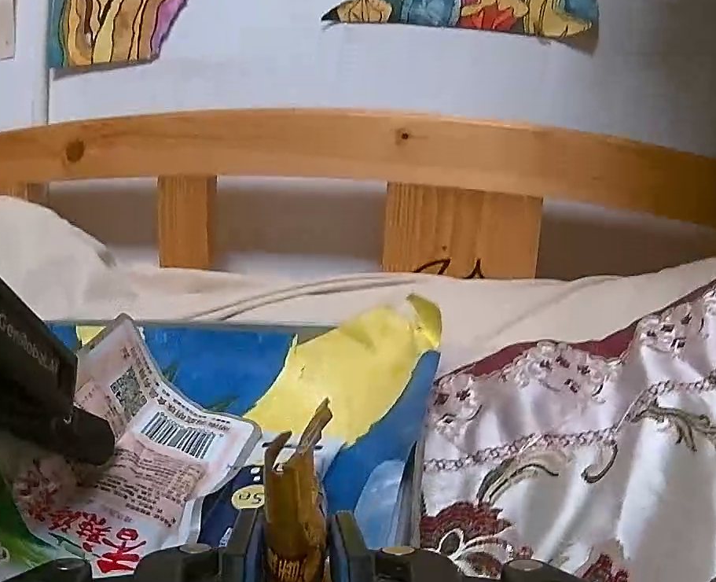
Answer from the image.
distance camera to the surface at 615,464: 0.222 m
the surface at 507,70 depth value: 0.474 m
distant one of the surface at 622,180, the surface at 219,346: the surface at 622,180
